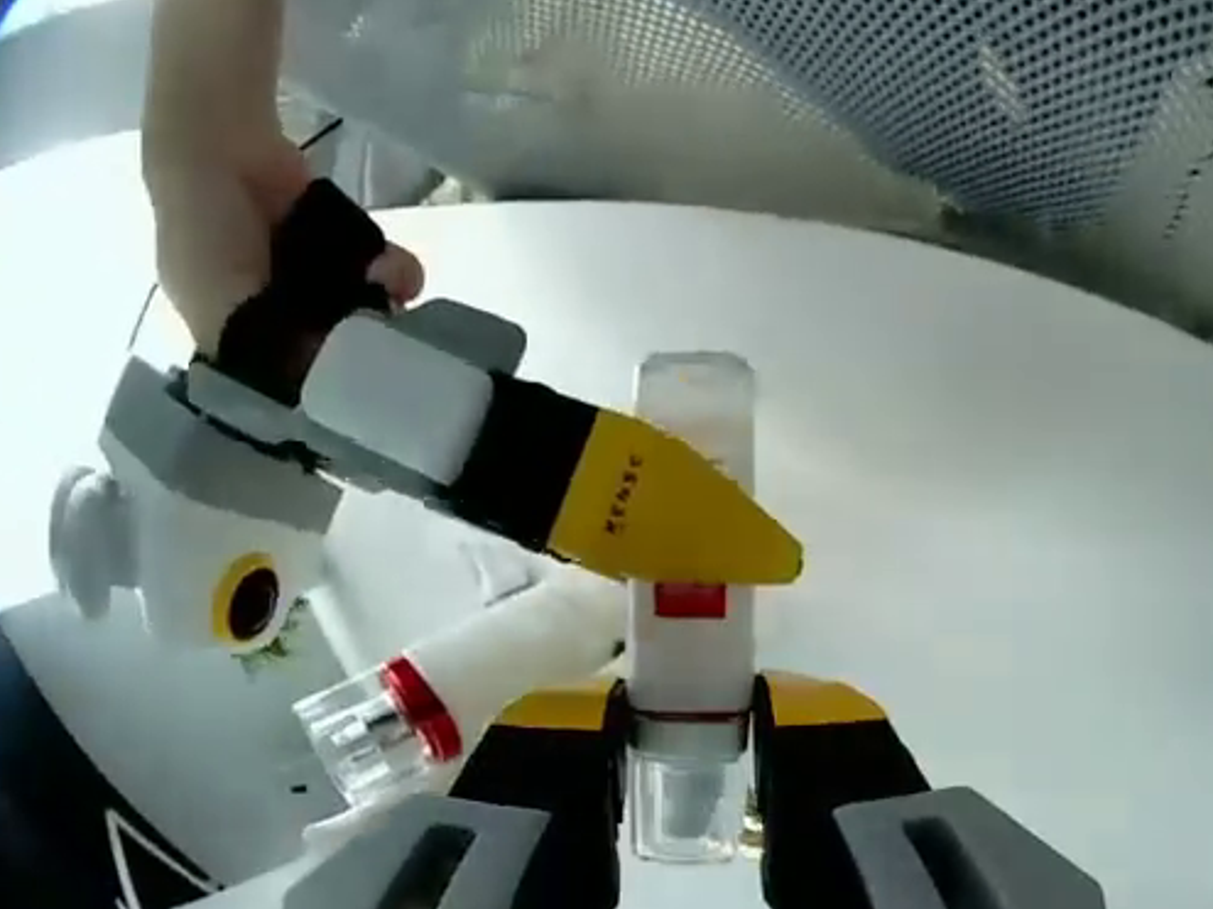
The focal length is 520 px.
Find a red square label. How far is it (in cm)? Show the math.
Pixel: (677, 601)
Opposite edges: (655, 601), (726, 601)
Size in pixels = 726 - 655 = 71 px
Physical size ~ 1.5 cm
Depth = focal length * physical size / size in pixels = 520 * 1.5 / 71 = 11.0 cm
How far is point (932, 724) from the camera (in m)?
0.163
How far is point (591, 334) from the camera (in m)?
0.226
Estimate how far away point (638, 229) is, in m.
0.196
